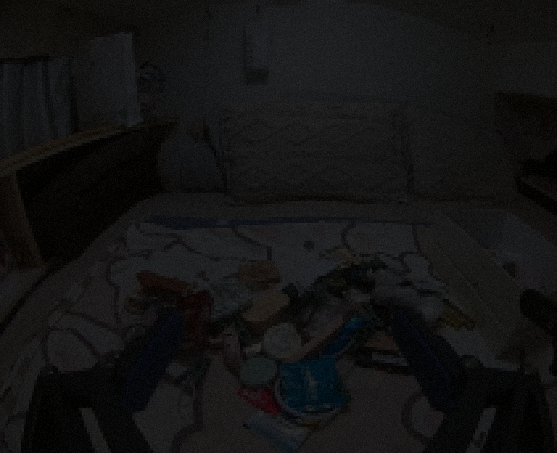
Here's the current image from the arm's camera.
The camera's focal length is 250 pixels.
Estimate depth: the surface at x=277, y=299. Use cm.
~37.4 cm
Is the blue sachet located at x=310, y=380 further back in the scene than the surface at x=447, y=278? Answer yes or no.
no
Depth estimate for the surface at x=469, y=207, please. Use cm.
~77.1 cm
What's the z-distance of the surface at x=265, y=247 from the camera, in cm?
~53.4 cm
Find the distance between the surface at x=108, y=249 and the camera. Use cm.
~44.7 cm
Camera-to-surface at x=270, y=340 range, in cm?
~29.6 cm
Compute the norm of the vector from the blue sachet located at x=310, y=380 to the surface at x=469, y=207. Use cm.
~93.3 cm
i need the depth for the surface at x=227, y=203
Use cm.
~84.6 cm
